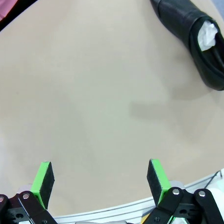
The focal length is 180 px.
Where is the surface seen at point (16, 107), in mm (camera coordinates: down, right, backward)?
(-13, -264, -448)

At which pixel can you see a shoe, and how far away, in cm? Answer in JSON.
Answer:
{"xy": [201, 39], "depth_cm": 26.5}

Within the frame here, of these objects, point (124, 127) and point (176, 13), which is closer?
point (176, 13)

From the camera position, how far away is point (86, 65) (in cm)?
39.3

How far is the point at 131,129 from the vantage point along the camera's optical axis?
15.37 inches

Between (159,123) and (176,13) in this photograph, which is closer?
(176,13)

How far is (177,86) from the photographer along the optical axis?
1.178ft

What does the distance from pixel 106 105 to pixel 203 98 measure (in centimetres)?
21.5

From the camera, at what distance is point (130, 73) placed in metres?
0.376

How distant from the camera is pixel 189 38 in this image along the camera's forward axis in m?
0.272

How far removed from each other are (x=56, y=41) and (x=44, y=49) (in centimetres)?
3.9

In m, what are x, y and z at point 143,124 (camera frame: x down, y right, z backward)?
(0.028, 0.069, -0.384)

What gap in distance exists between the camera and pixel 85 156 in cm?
42.1

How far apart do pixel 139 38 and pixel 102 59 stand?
0.092 metres

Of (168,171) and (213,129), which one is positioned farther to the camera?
(168,171)

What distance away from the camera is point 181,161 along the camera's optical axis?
375 millimetres

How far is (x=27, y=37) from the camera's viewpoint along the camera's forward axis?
41.5cm

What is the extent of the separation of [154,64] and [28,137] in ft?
1.227
